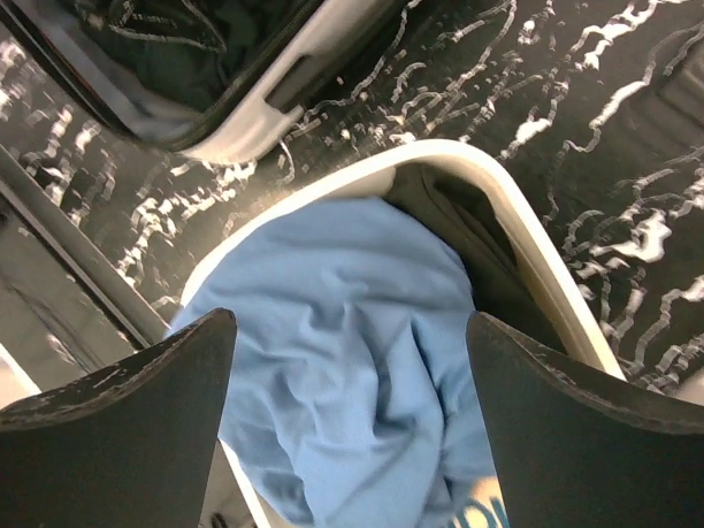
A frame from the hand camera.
Point to a white oval plastic basin, then give the depth in centimeters. If it isn't there, say "null". (534, 249), 29.6 centimeters
Work out how far the spot at (129, 115) is from the camera's viewpoint. In centimeters, please. 34.2 centimeters
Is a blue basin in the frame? no
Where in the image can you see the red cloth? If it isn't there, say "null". null
Report the depth value at the spot at (366, 44). In centimeters, please. 39.7 centimeters
